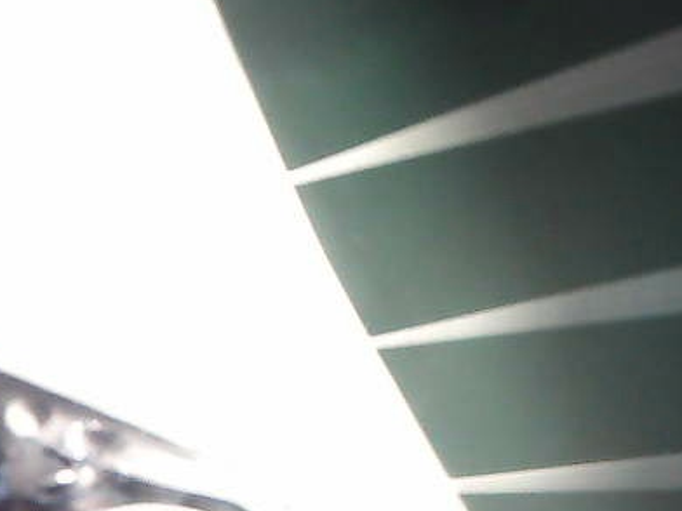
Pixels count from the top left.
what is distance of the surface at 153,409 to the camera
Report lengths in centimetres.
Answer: 30.8 cm.
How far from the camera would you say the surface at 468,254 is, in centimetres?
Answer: 28.8 cm.
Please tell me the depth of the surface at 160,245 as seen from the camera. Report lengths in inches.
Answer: 12.8 in.
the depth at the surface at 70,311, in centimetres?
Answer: 28.9 cm.
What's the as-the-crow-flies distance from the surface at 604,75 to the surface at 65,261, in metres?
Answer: 0.194 m.
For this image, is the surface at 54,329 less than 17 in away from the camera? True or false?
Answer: True.
